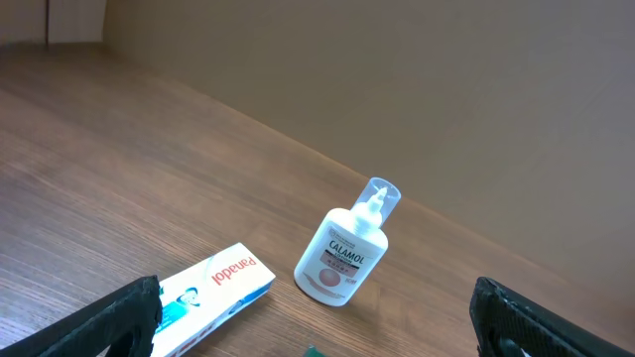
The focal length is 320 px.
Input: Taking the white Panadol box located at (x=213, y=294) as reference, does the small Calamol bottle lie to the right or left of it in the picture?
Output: Right
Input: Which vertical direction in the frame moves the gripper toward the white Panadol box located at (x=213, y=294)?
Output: Down
